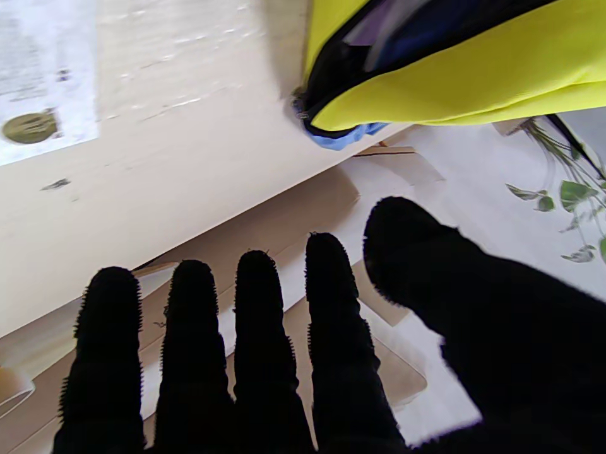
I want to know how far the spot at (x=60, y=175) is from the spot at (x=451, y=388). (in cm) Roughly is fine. 61 cm.
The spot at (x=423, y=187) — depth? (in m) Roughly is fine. 0.74 m.
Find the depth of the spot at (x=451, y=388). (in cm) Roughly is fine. 57 cm.
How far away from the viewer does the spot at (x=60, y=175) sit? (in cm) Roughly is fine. 22 cm.
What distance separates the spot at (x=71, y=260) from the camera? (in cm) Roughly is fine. 33 cm.
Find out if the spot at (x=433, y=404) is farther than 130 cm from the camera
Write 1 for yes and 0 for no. 0
